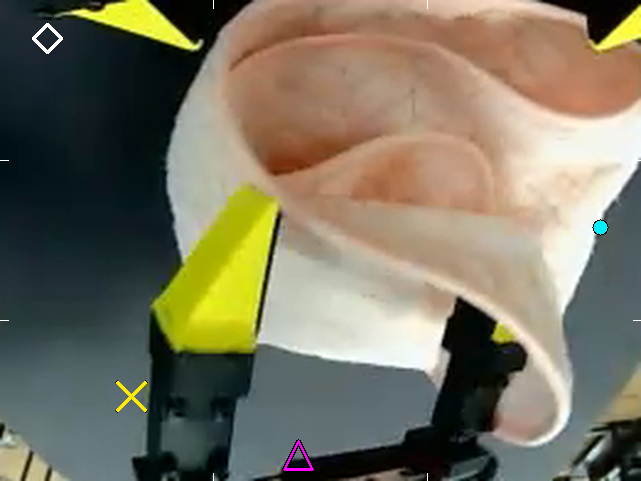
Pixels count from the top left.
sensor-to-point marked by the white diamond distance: 214 millimeters
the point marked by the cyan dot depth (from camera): 262 millimeters
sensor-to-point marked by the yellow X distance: 437 millimeters
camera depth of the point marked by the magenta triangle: 475 millimeters
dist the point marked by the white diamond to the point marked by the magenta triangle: 414 millimeters
